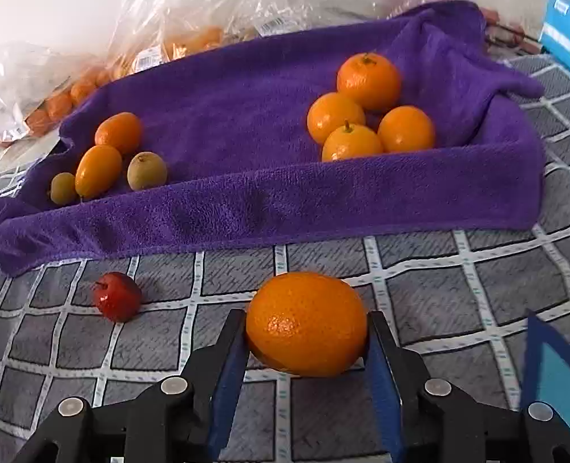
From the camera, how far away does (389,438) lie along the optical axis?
0.070 meters

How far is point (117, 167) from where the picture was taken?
0.754ft

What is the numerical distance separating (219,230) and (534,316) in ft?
0.475

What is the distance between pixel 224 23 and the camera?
357 millimetres

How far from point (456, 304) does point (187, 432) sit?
109mm

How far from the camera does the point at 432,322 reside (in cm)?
12.4

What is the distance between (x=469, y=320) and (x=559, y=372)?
44 mm

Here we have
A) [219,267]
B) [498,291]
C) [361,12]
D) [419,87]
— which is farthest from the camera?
[361,12]

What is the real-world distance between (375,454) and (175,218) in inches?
5.20

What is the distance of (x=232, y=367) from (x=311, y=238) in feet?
0.276

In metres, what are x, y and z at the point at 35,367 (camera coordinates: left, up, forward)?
(0.138, -0.074, 0.147)

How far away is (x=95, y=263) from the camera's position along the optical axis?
191 millimetres

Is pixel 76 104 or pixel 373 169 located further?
pixel 76 104

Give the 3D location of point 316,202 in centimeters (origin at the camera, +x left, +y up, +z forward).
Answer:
(-1.4, 1.2, 15.1)

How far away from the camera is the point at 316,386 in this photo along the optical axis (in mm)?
119

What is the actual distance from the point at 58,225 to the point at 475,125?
0.243 meters

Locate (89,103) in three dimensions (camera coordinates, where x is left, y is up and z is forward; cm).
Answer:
(19.4, 12.5, 29.2)

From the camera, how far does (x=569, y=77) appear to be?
193 millimetres

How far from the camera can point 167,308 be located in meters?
0.160

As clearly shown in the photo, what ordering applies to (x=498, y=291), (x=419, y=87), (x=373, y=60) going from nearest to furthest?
(x=498, y=291) < (x=373, y=60) < (x=419, y=87)

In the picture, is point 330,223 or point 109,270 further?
point 109,270

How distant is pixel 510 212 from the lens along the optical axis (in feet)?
0.445

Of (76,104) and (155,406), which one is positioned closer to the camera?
(155,406)
